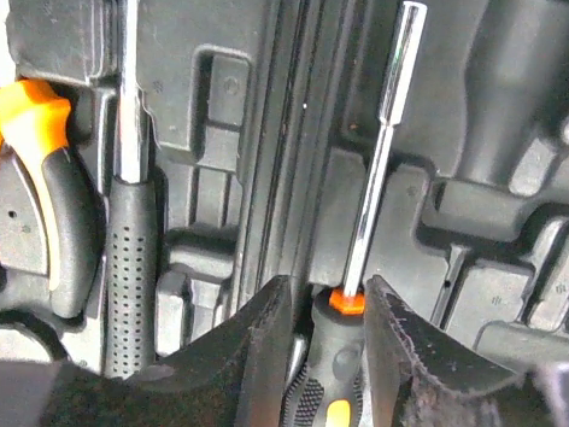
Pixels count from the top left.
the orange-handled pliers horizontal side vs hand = Left.
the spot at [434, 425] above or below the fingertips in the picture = Below.
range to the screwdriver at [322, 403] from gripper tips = 2 inches.
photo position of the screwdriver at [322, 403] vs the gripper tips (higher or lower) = Lower.
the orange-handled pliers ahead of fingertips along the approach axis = 2 inches.
